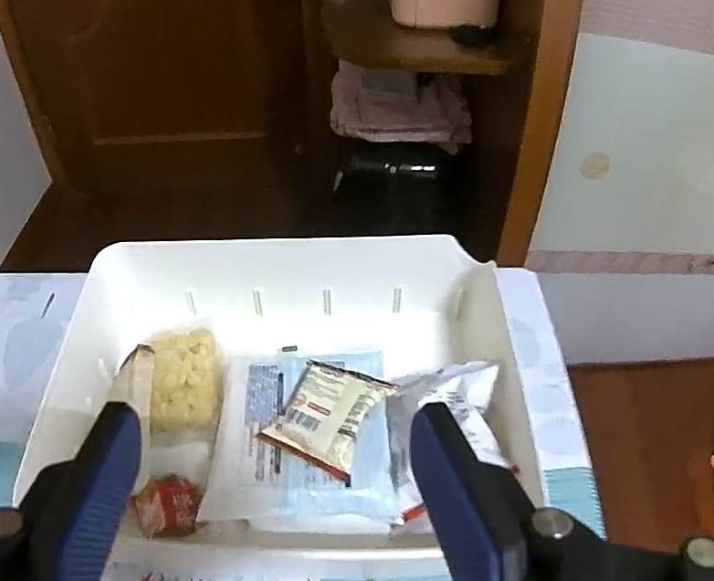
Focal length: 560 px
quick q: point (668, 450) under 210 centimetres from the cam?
Yes
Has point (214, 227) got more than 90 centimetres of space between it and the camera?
Yes
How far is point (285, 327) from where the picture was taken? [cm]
About 47.6 centimetres.
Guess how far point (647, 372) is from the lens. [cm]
About 123.2 centimetres.
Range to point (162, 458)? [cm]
It's roughly 38.7 centimetres from the lens.
